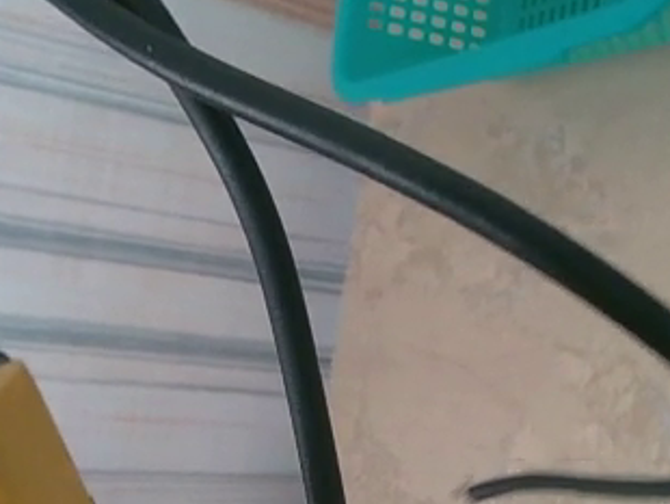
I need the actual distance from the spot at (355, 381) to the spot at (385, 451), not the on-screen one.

68 millimetres

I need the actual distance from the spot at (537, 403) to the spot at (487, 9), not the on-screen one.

249 millimetres

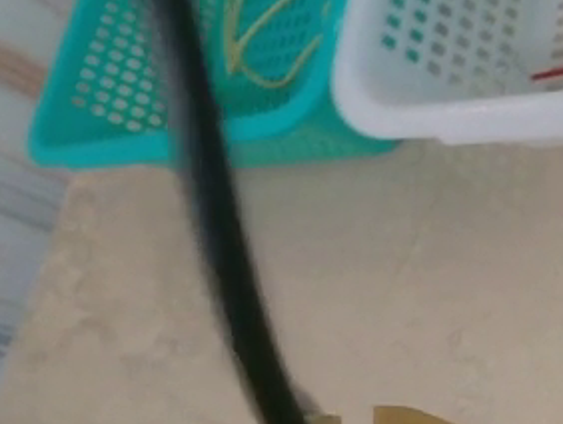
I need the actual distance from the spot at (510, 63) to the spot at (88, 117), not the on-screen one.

287 millimetres

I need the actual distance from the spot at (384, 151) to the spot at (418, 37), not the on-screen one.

97 millimetres

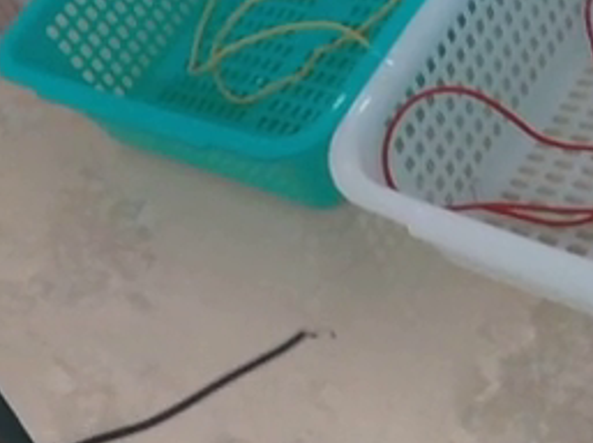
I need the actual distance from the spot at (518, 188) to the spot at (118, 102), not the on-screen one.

229 millimetres

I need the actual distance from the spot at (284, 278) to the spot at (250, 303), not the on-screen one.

26 millimetres

